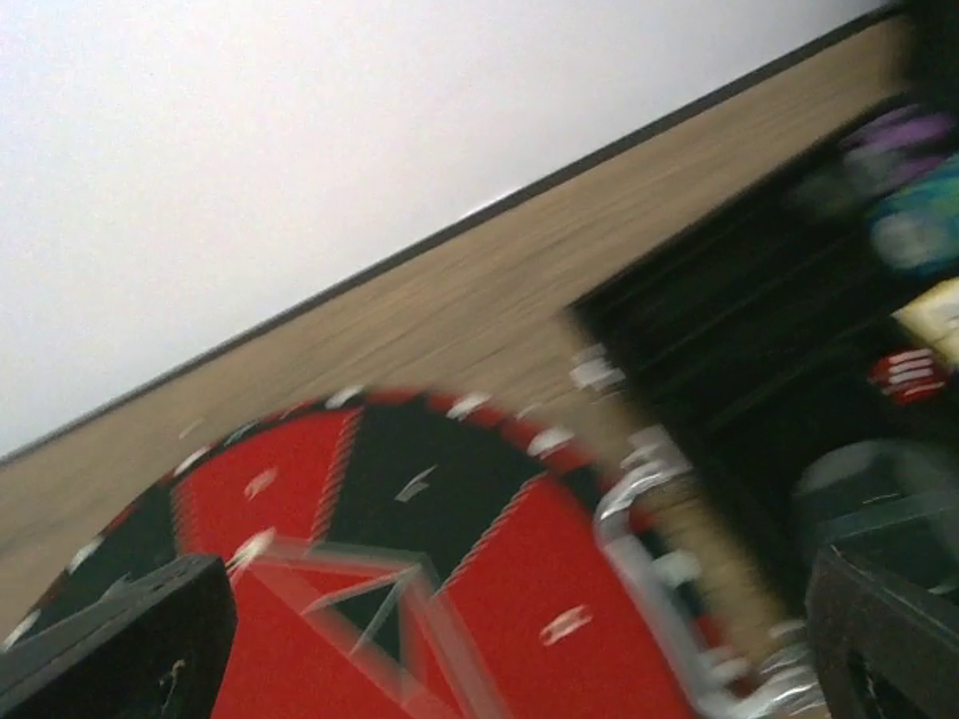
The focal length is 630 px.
| the red chip near 907,374 forward distance from tips along the gripper's axis (metres) | 0.16 |
| the red chip near 907,374 lateral offset from jaws (metres; use signs: + is right) | 0.16 |
